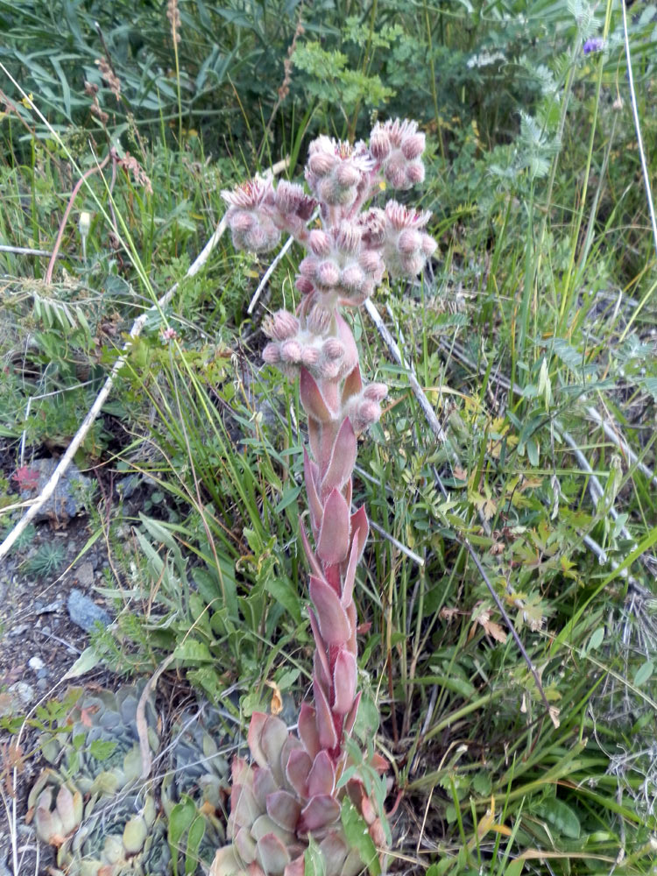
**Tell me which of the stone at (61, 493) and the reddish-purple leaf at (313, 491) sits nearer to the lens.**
the reddish-purple leaf

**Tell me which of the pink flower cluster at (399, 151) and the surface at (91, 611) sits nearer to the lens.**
the pink flower cluster at (399, 151)

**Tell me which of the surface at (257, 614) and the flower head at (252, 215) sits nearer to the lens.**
the flower head at (252, 215)

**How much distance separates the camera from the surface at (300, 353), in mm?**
327 millimetres

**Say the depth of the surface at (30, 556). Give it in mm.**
492 millimetres

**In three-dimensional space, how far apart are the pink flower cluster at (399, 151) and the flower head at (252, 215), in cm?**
6.7 centimetres

